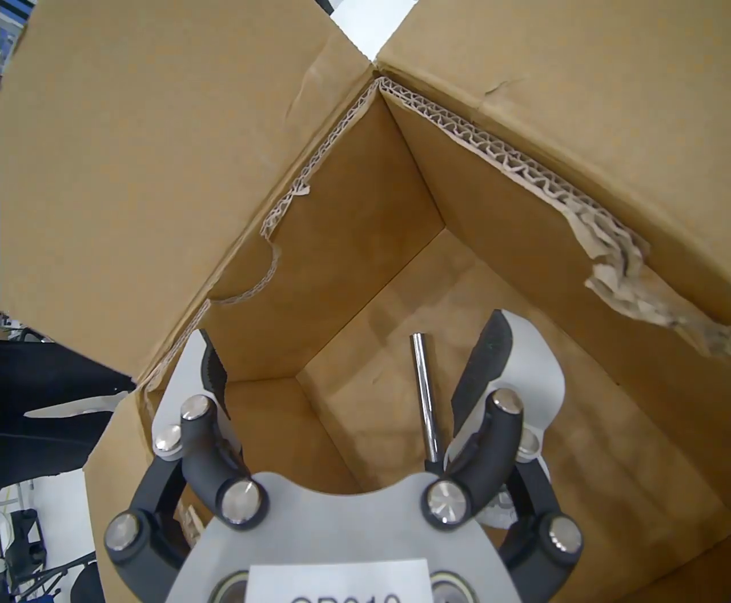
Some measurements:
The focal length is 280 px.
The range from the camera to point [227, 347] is 20.4cm.
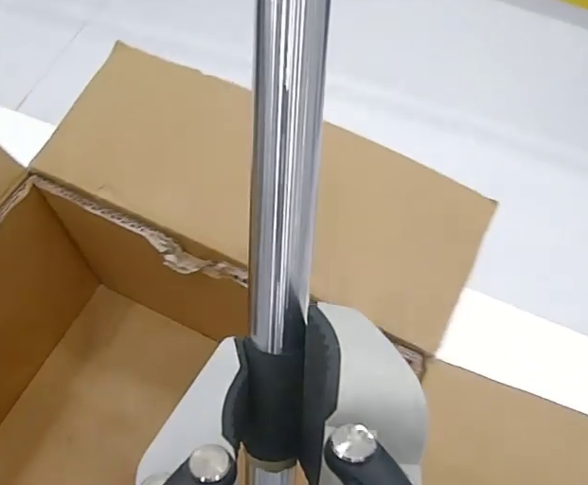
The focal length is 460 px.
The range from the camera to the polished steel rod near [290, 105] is 11.8cm.
